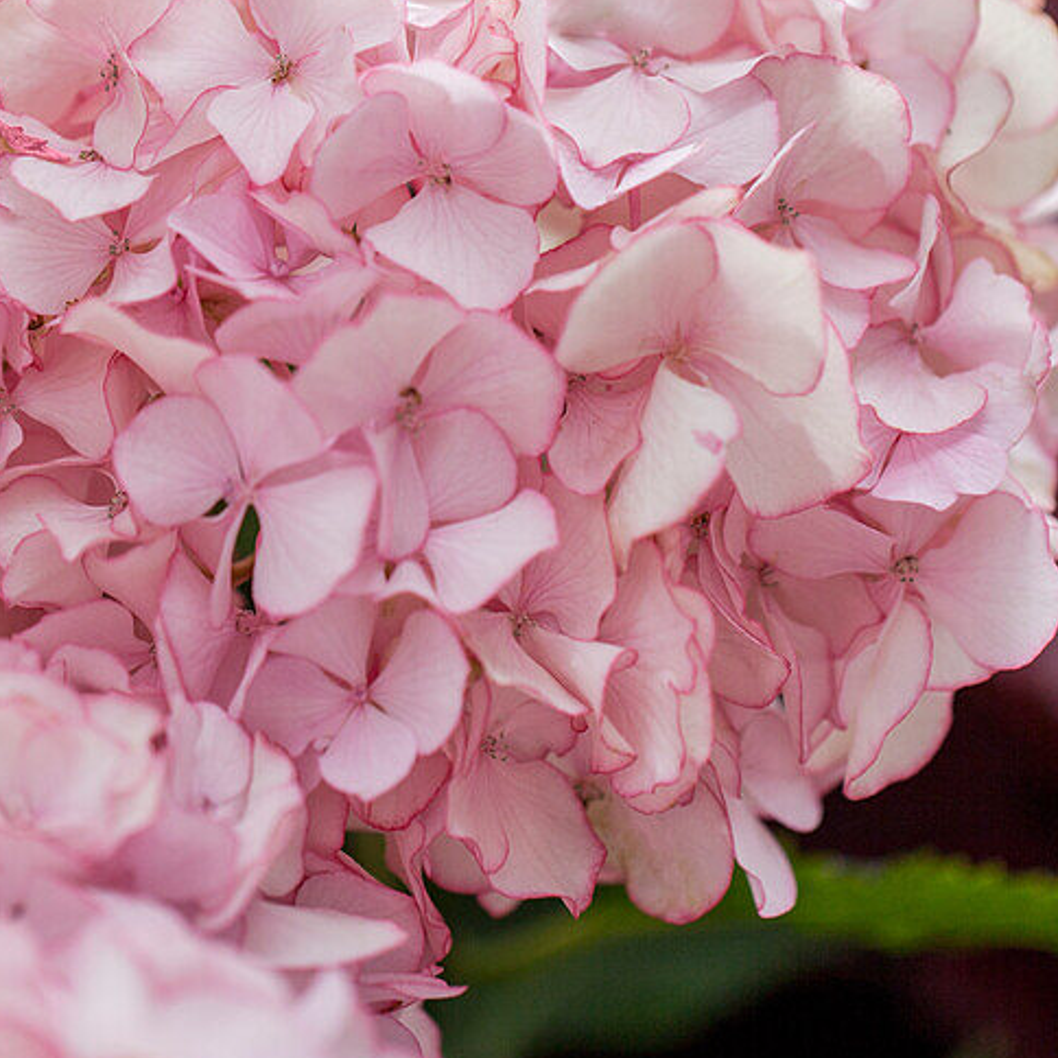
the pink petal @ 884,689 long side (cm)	2.3
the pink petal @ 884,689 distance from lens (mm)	353
